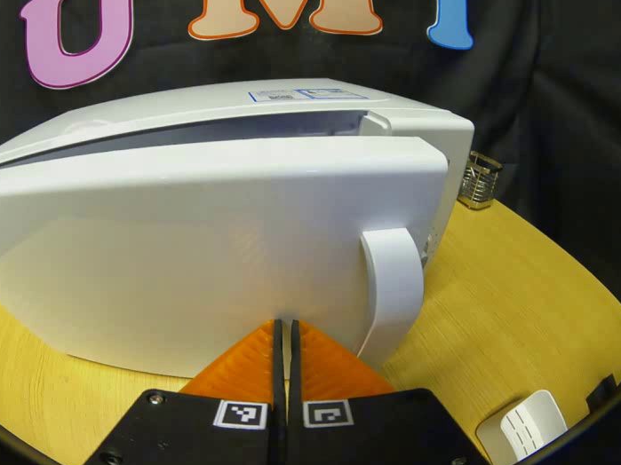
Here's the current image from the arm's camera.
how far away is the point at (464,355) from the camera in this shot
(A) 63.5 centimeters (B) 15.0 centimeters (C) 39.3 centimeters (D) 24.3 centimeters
D
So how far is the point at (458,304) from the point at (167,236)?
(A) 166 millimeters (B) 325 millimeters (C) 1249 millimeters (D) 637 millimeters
B
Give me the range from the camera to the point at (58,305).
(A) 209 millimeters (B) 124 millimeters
B
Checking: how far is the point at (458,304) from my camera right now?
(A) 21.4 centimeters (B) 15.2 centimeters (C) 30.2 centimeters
C
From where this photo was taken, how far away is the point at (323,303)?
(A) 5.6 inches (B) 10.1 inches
A
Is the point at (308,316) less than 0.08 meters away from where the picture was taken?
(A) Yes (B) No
B
